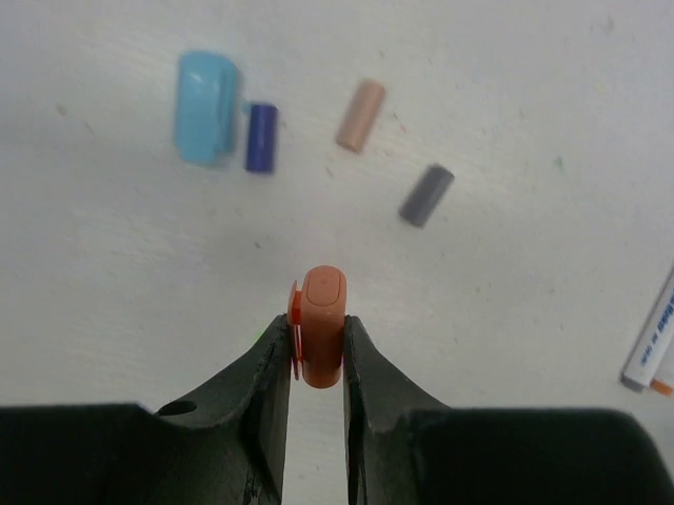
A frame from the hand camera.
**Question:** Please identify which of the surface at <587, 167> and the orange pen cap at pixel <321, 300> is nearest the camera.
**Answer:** the orange pen cap at pixel <321, 300>

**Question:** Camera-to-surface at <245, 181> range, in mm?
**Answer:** about 193 mm

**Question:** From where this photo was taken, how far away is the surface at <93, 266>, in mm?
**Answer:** about 193 mm

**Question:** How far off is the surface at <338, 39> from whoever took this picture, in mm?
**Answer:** about 183 mm

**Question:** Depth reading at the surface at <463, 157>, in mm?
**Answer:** about 204 mm

